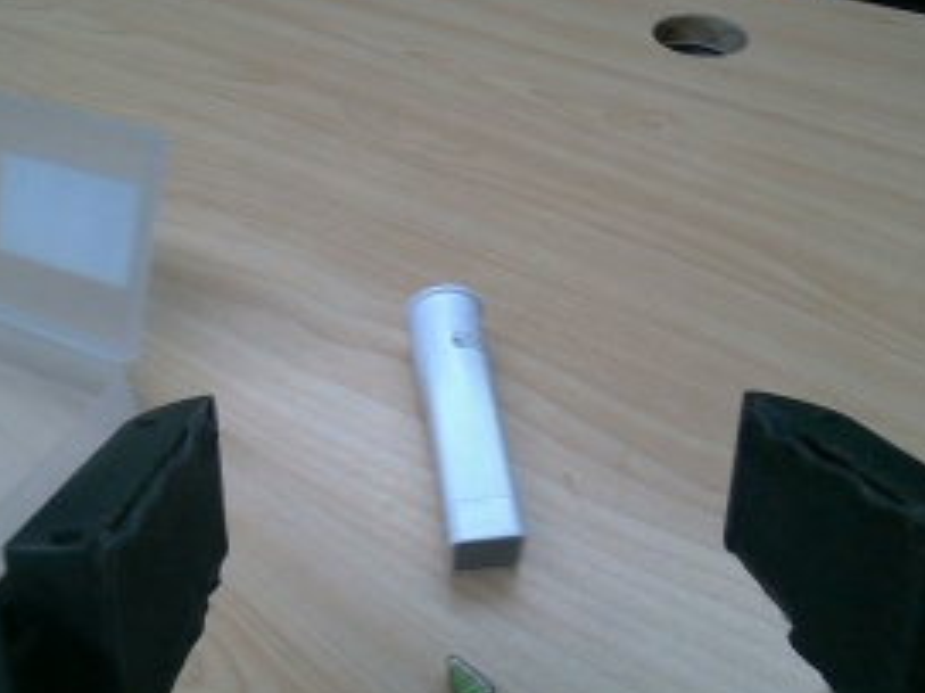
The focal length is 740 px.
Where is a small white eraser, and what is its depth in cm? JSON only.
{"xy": [445, 308], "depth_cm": 23.4}
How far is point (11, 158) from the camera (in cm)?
22.5
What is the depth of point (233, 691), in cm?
18.5
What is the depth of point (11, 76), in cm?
39.1
